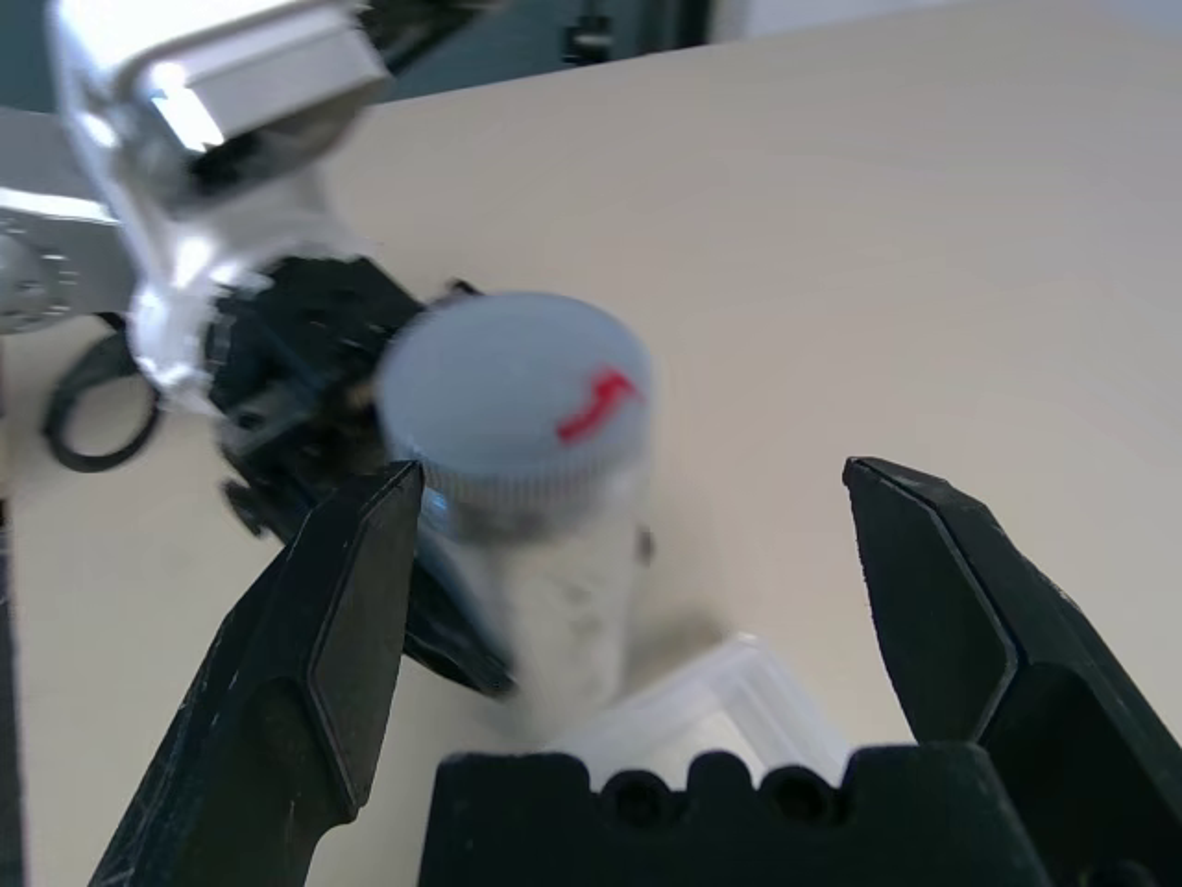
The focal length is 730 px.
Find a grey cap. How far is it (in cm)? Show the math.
Position in the image: (519, 392)
Opposite edges: (377, 399), (651, 399)
Size in pixels = 651 - 377 = 274 px
Real size ≈ 4.9 cm
Depth = focal length × real size / size in pixels = 730 × 4.9 / 274 = 13.1 cm
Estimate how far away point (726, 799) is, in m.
0.060
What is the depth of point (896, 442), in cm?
38.2
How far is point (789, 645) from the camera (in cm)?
30.2
